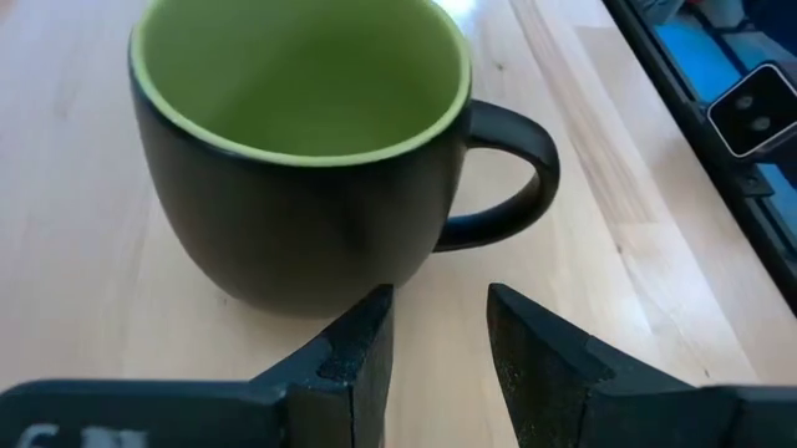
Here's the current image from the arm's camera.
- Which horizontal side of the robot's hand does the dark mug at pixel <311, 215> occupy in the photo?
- left
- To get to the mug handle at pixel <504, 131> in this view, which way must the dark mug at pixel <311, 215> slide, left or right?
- right
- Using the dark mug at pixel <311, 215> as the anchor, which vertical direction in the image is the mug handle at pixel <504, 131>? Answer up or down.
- up
